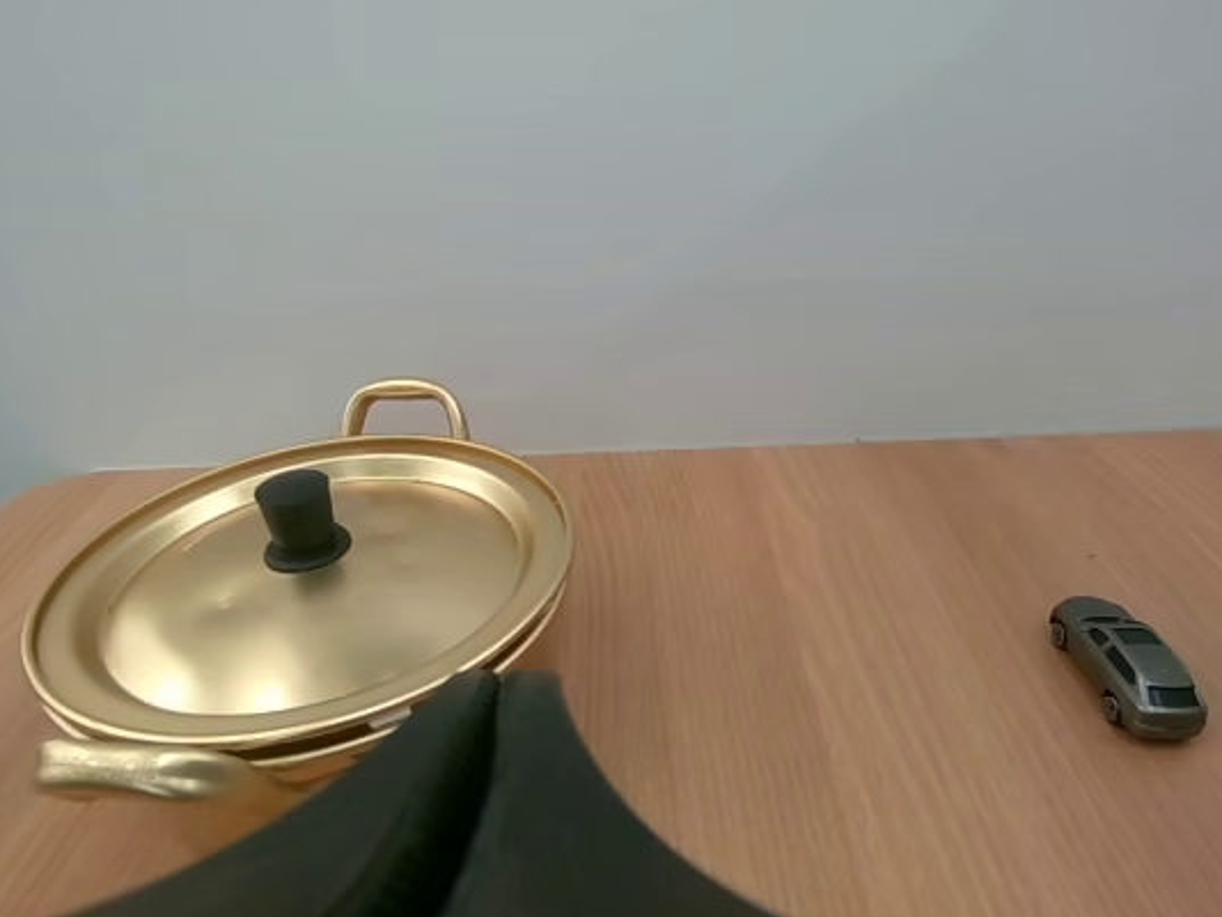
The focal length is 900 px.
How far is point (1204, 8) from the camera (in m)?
0.388
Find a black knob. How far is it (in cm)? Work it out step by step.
Pixel: (306, 523)
Endpoints: (295, 471), (310, 569)
Apparent size = sqrt((310 - 295)**2 + (569 - 471)**2) = 99 px
Actual size ~ 3.1 cm
Distance = focal length * actual size / apparent size = 900 * 3.1 / 99 = 28.2 cm
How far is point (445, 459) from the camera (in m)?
0.342
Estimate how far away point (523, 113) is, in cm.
41.5
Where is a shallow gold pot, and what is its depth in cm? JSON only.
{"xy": [299, 601], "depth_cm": 26.3}
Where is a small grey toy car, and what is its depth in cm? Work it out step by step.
Pixel: (1133, 665)
Endpoints: (1076, 596), (1181, 741)
Apparent size = sqrt((1181 - 1076)**2 + (741 - 596)**2) = 179 px
Actual size ~ 6.5 cm
Distance = focal length * actual size / apparent size = 900 * 6.5 / 179 = 32.7 cm
